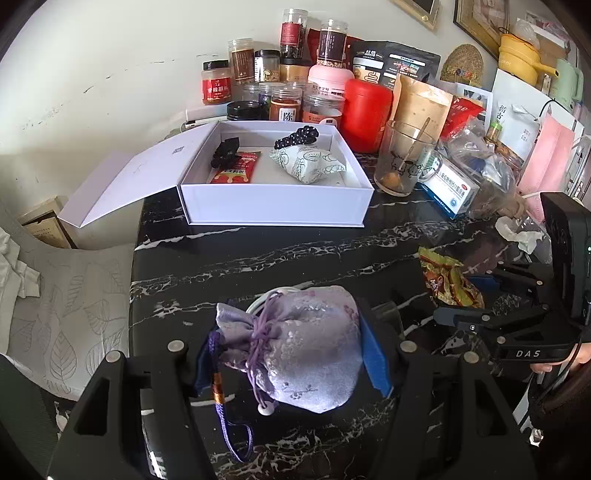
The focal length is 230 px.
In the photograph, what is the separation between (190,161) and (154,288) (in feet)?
0.536

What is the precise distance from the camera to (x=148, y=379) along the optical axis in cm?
5.9

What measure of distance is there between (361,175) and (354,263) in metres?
0.117

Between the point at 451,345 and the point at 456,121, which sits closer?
the point at 451,345

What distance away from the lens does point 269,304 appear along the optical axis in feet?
0.338

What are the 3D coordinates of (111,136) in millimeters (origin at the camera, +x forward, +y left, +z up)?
(418, 495, 278)

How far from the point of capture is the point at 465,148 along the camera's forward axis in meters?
0.338

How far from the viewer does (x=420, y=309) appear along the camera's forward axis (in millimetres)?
219

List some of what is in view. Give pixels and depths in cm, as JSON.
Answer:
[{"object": "black marble table", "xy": [296, 255], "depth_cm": 25.5}, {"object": "open white box", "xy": [277, 207], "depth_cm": 26.4}]

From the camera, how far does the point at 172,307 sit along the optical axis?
194mm

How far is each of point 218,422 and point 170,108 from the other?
2.078 feet

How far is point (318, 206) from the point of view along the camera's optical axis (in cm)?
26.7

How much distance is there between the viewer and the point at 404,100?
37.7cm

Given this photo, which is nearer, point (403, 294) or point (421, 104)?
point (403, 294)

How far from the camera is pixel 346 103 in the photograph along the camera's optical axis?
406 mm

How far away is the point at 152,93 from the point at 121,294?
0.528m

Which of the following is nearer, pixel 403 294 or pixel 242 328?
pixel 242 328

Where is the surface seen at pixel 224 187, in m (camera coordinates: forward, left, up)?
(0.237, 0.077, 0.057)
